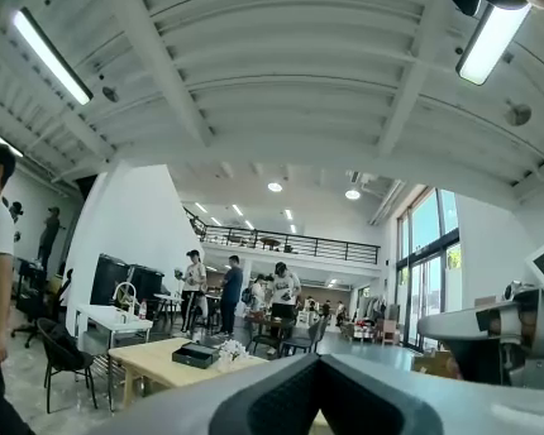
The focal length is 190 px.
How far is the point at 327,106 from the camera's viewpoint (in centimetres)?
161.7

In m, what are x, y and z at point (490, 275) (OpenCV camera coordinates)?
(2.861, 0.601, 1.458)

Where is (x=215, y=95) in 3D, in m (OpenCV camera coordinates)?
(-0.558, -1.158, 1.779)

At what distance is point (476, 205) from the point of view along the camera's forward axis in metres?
2.025

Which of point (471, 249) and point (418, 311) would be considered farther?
point (418, 311)

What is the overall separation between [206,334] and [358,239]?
5.726 metres

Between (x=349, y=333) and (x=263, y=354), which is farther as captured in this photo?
(x=349, y=333)

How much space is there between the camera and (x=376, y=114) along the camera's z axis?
150.0 centimetres

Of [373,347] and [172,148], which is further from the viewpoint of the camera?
[373,347]

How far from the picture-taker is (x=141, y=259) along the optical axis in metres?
3.604

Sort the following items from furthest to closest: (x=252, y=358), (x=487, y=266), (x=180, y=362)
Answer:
1. (x=487, y=266)
2. (x=252, y=358)
3. (x=180, y=362)

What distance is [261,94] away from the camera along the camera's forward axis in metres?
1.681

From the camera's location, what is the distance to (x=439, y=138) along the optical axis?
1387 millimetres

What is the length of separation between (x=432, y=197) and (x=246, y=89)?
4.966m

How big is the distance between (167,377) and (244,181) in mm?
8042

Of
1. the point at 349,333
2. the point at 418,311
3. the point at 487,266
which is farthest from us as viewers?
the point at 349,333

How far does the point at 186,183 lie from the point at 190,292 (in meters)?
7.228

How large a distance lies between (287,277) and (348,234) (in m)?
4.496

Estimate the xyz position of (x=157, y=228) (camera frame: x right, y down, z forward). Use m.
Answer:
(-2.521, 0.149, 4.138)

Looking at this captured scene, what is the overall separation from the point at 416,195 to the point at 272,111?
5.082 meters

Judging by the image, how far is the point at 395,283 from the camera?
5.029 meters

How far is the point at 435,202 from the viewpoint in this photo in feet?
12.382

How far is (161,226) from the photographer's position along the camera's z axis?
424.7 cm
